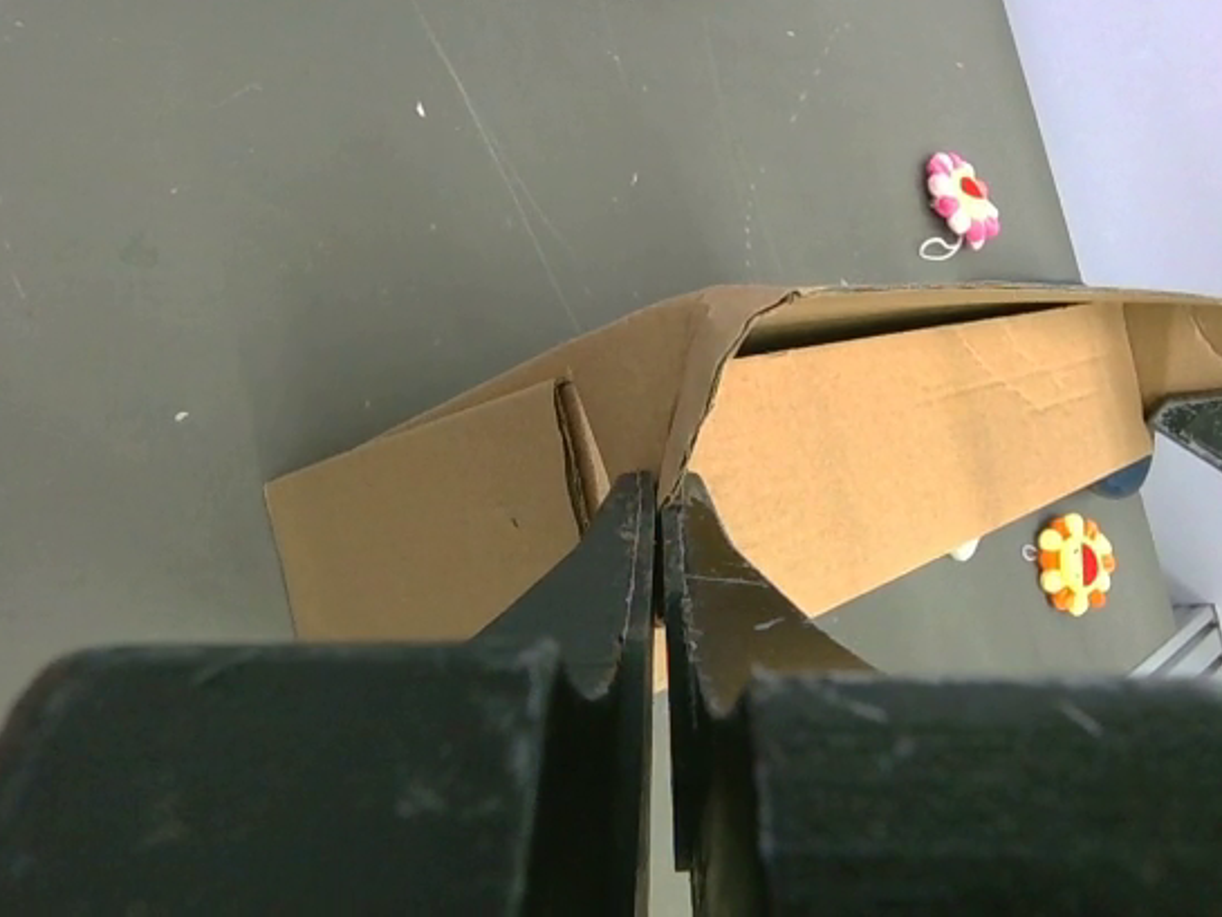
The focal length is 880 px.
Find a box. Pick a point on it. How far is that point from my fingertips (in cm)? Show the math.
Where the fingertips would meet: pixel (660, 494), depth ≈ 14.9 cm
Box: pixel (864, 429), depth ≈ 20.6 cm
Forward = object depth − fingertip depth = 20.6 − 14.9 = 5.7 cm
Right of the fingertips ≈ 4.8 cm
Down from the fingertips ≈ -0.8 cm
Total distance = √(forward² + right² + down²) = √(5.7² + 4.8² + (-0.8)²) = 7.5 cm
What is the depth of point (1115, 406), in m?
0.305
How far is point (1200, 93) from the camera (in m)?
0.711
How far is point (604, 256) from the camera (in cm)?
41.3
